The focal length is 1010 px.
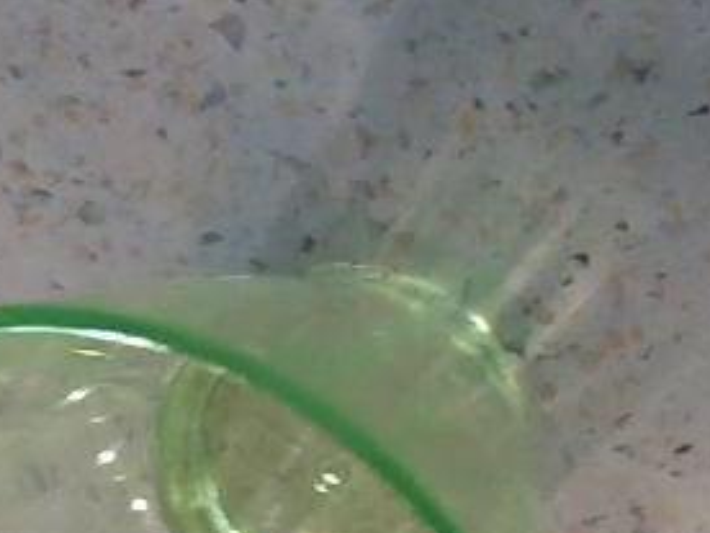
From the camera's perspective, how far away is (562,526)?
0.143 m

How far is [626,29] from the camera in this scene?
133 mm

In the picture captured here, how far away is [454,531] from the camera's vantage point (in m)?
0.067

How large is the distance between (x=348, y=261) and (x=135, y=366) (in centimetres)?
3.8

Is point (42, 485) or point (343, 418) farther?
point (42, 485)

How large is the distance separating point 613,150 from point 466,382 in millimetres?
37

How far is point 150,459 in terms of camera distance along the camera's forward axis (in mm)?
158

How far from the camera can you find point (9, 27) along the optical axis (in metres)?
0.156

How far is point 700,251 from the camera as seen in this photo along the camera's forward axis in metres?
0.134

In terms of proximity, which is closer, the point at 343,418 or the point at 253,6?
the point at 343,418

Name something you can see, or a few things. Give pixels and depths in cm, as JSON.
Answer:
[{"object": "yellow-green cup", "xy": [304, 523], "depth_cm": 15.3}]

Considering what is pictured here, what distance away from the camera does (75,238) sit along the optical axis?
15.7 centimetres

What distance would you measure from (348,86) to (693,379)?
63 millimetres

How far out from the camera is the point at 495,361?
0.469 ft

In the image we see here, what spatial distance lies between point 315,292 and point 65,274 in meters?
0.042

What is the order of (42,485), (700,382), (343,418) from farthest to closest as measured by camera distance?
(42,485)
(700,382)
(343,418)

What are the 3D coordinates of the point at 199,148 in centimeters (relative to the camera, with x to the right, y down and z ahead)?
(-2.3, -1.7, 15.0)

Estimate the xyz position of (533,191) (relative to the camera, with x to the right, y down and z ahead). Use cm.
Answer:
(2.4, -1.0, 13.9)
